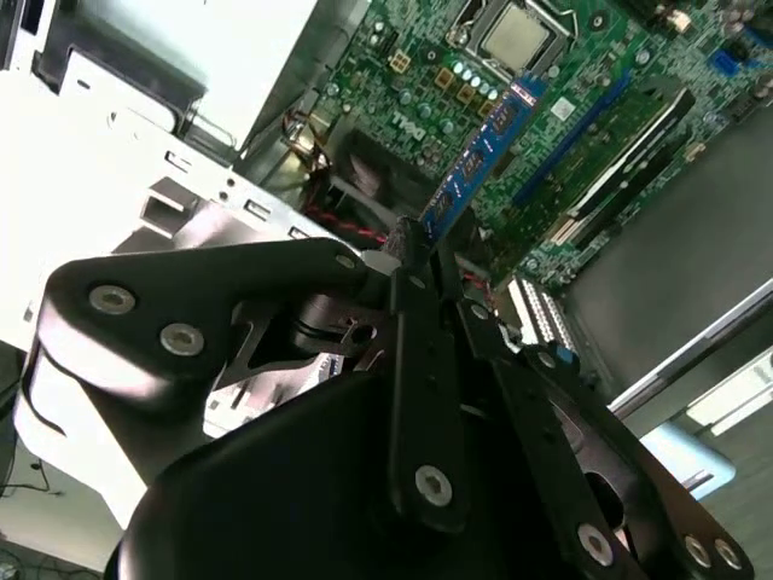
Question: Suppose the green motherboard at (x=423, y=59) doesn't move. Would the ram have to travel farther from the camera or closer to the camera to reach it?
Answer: farther

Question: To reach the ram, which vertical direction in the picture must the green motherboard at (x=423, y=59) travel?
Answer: down

